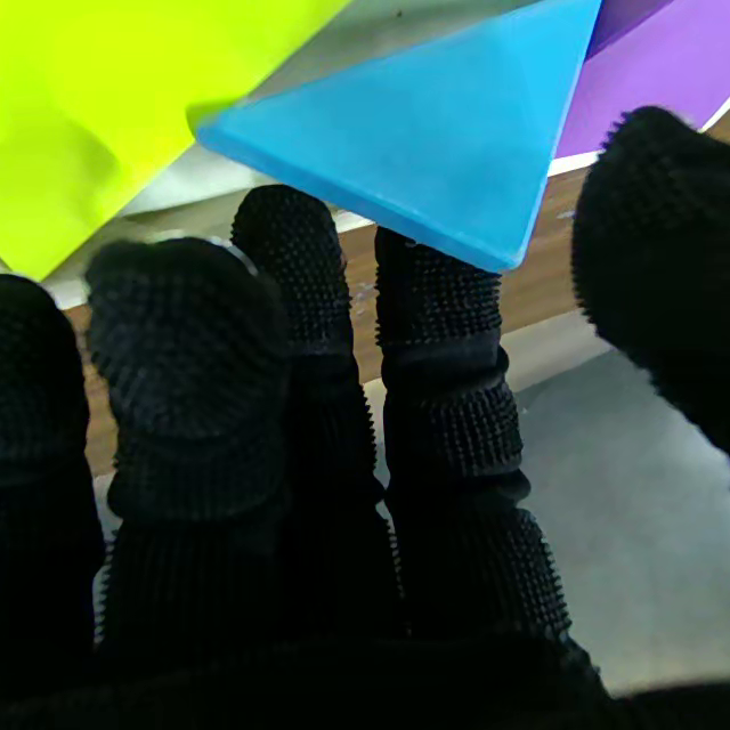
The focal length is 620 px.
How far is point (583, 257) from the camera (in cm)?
7.4
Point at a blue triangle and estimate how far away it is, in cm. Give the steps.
Location: (436, 154)
Endpoints: (396, 53), (469, 263)
Apparent size = sqrt((469 - 396)^2 + (263 - 53)^2) = 222 px
Actual size ≈ 3.2 cm
Distance from the camera = focal length * actual size / apparent size = 620 * 3.2 / 222 = 8.9 cm
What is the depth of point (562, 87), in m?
0.094
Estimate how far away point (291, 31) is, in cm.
7.3
